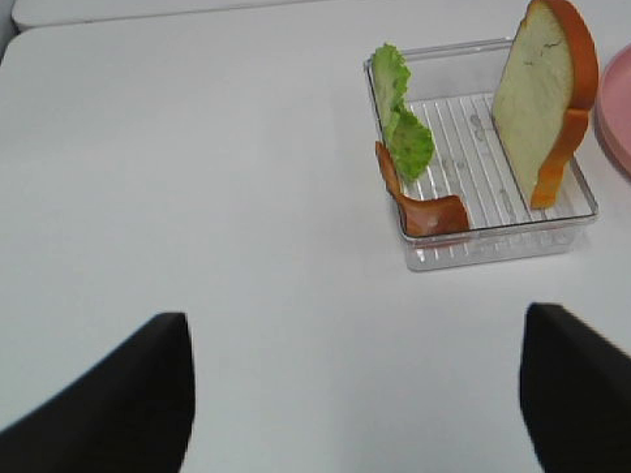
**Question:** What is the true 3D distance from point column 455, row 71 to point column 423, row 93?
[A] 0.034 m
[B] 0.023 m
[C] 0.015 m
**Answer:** [A]

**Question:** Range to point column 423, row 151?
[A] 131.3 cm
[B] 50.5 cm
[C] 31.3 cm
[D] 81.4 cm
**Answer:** [B]

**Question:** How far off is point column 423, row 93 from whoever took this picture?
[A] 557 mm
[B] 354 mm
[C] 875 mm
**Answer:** [A]

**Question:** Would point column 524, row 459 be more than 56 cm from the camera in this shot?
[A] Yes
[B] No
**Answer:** [B]

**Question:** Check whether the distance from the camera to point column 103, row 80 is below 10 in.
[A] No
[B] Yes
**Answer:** [A]

